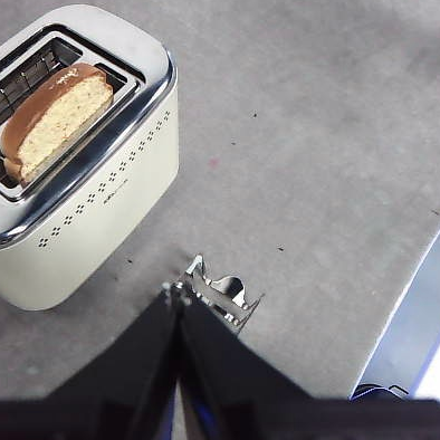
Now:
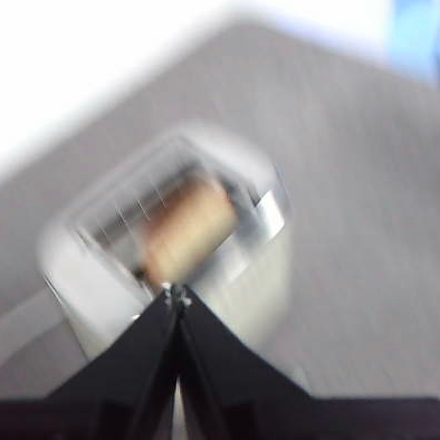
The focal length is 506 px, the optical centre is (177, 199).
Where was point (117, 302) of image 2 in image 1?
out of view
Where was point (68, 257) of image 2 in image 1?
out of view
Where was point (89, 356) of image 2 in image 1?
out of view
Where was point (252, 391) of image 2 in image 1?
on the gripper
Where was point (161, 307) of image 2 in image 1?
on the gripper
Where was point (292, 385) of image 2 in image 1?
on the gripper
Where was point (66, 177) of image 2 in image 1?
out of view
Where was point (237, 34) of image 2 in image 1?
out of view
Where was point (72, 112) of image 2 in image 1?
out of view
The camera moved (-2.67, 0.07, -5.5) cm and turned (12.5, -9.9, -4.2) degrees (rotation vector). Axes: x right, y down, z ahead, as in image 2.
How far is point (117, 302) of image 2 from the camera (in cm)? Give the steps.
In image 1: out of view, so can't triangulate
Estimated depth ~ 44.5 cm
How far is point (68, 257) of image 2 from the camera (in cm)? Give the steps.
In image 1: out of view, so can't triangulate
Estimated depth ~ 48.4 cm
